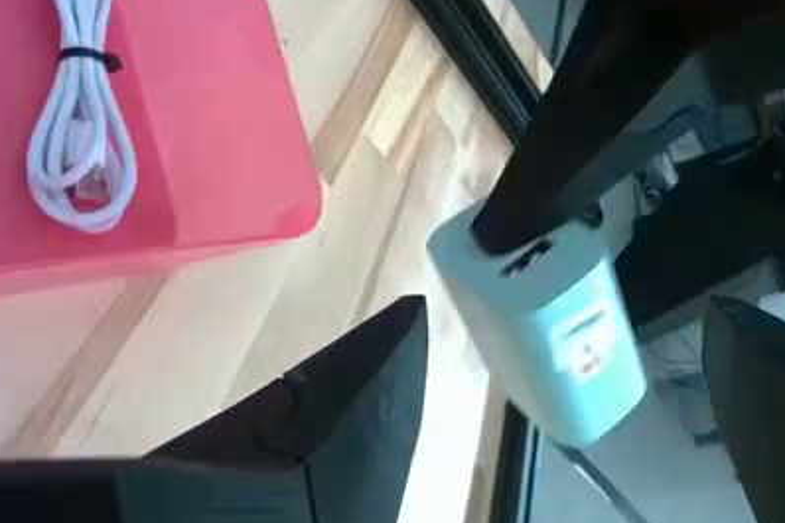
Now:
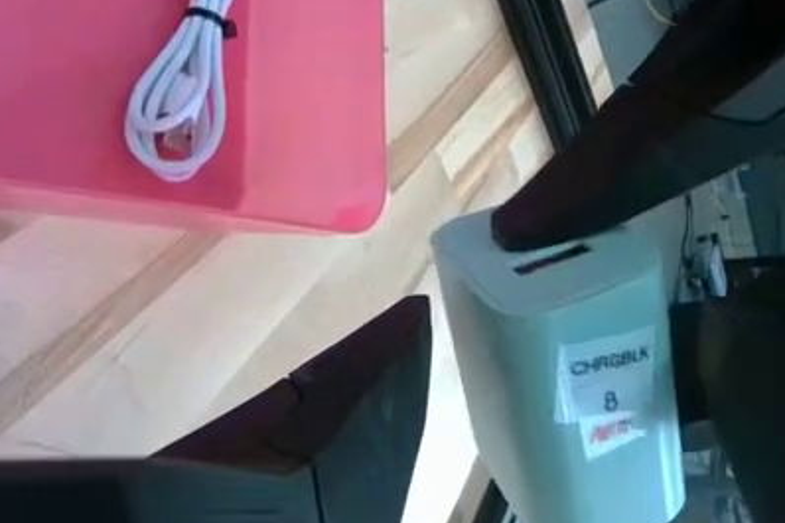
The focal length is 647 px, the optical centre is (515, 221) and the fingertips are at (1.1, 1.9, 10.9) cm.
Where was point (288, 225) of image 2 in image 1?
[232, 245]
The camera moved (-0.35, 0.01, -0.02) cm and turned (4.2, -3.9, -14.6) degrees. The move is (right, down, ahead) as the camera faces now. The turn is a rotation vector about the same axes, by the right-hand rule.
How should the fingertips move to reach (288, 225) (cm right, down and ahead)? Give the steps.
In image 1: (232, 245)
Lens distortion: small
Corrected for the turn = (232, 245) rotated by (-4.2, 3.9, 14.6) degrees = (279, 226)
Parallax in x = 279 - 288 = -9 px, too small to triangulate
Estimated depth ≈ 22.7 cm
Right of the camera = (x - centre x) * depth / focal length = (288 - 515) * 22.7 / 647 = -8.0 cm
Down from the camera = (y - centre y) * depth / focal length = (225 - 221) * 22.7 / 647 = 0.1 cm
Offset = (right, down, depth) - fingertips = (-8.0, 0.1, 22.7) - (1.1, 1.9, 10.9) = (-9.1, -1.8, 11.8) cm
Would closing now pinch that exact spot? no
